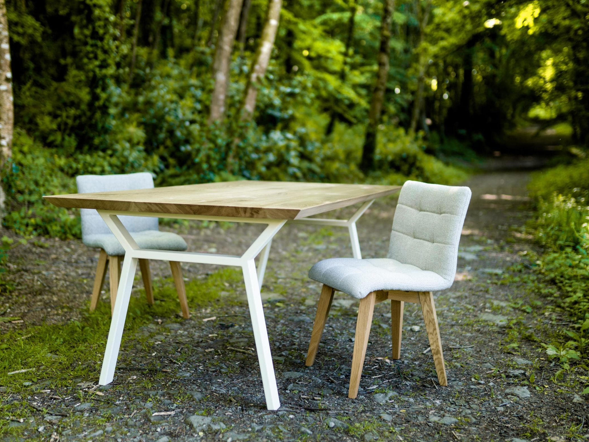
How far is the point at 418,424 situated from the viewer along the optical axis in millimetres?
2328

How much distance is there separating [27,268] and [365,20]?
14120mm

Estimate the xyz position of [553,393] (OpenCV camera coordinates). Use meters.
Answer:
(1.34, 0.89, 2.64)

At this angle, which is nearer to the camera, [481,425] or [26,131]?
[481,425]

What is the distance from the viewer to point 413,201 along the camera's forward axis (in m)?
3.07

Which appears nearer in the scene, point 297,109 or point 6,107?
point 6,107

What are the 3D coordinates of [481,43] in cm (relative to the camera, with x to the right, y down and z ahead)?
(415, -395, 1135)

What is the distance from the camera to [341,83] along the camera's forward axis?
13.7m

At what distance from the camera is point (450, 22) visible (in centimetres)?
1018

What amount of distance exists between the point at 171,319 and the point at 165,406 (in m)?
1.34

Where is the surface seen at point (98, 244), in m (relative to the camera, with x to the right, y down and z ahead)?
(-1.34, 0.16, 3.44)

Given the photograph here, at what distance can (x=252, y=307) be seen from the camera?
239 cm

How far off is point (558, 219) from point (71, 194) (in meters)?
5.59

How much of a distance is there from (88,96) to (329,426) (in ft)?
20.8

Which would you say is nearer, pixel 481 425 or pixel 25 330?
pixel 481 425

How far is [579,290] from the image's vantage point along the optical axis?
13.6ft

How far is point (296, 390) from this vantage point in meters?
2.65

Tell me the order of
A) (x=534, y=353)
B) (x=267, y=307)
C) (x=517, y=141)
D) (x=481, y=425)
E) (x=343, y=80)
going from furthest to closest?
(x=517, y=141) → (x=343, y=80) → (x=267, y=307) → (x=534, y=353) → (x=481, y=425)

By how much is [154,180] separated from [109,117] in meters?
1.13

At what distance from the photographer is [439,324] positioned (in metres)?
3.78

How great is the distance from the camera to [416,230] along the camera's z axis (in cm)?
302

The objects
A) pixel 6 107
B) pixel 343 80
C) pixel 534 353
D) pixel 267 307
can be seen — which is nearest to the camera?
pixel 534 353

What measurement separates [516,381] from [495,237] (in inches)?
171
